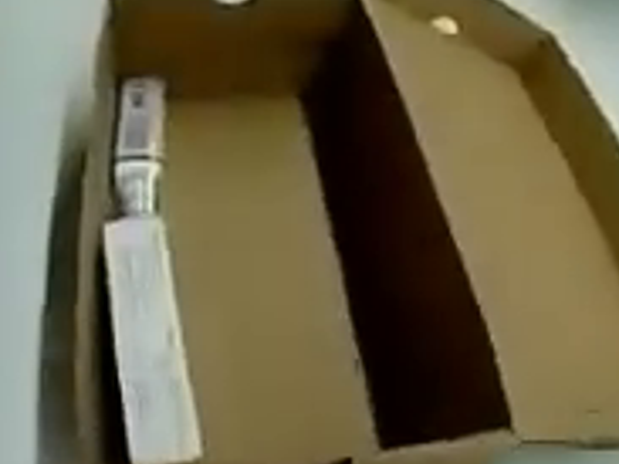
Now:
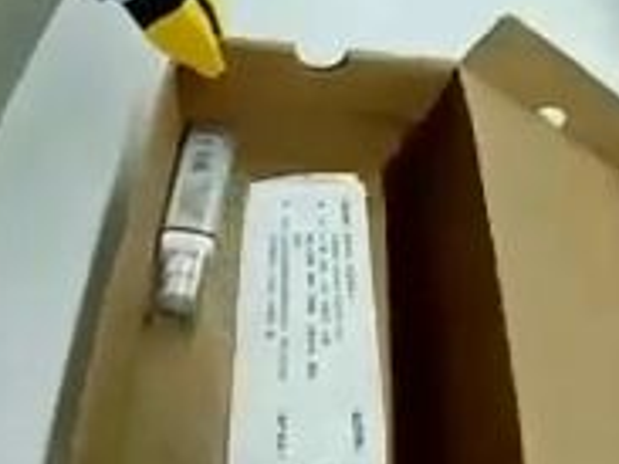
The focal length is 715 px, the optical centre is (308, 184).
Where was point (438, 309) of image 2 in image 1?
[371, 197]
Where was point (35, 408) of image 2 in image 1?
[21, 341]
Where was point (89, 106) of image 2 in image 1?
[24, 78]
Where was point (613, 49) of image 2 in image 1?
out of view
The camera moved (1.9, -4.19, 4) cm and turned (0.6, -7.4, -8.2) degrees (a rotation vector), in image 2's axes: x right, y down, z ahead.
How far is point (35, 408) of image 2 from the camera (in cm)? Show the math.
Same point in image 1: (21, 341)
Lens distortion: too large to triangulate
Depth ≈ 31.1 cm
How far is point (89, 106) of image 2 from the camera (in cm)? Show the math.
Same point in image 1: (24, 78)
Lens distortion: too large to triangulate
Depth ≈ 45.6 cm
